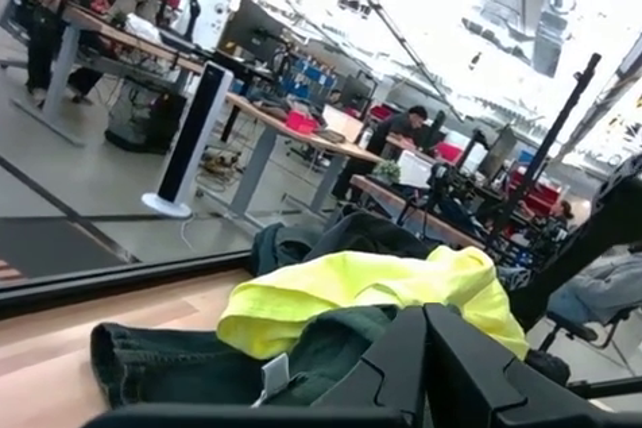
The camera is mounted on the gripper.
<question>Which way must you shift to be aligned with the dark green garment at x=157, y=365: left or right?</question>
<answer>left</answer>
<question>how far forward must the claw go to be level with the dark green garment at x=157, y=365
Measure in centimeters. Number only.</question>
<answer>20.7</answer>
